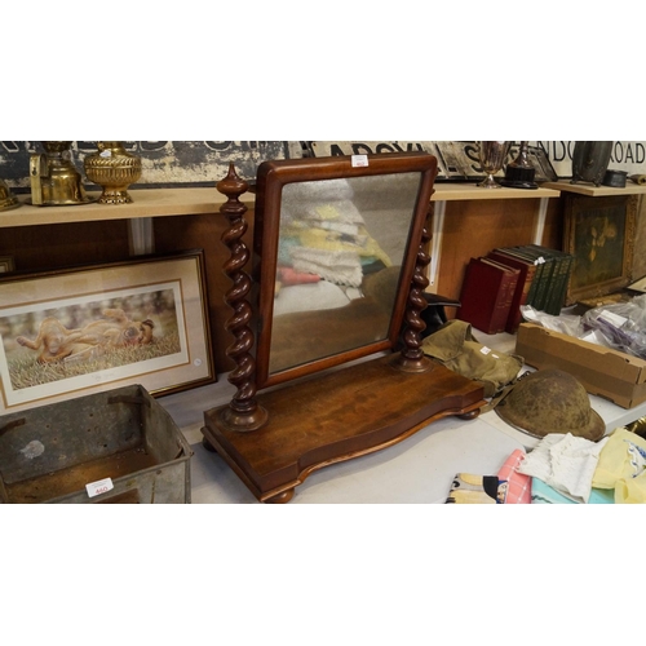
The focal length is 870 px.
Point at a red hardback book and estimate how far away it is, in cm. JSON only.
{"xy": [520, 287], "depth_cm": 281.8}
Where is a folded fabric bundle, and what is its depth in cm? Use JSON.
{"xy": [472, 357], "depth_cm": 246.8}
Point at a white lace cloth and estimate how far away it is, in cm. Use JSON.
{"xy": [565, 464], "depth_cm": 206.0}
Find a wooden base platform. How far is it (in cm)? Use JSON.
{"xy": [336, 421], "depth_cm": 207.1}
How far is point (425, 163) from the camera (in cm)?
206.2
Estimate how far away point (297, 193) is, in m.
1.910
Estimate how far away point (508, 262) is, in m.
2.839
